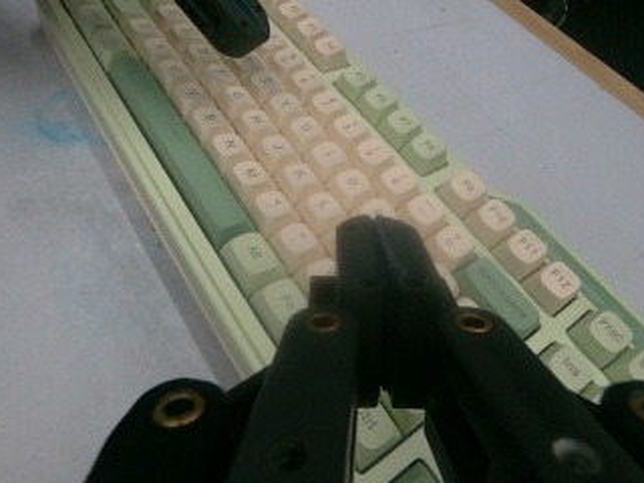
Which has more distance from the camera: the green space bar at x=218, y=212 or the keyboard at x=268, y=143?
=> The keyboard, by depth.
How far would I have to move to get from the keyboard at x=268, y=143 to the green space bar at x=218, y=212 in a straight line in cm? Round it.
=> Looks like 4cm.
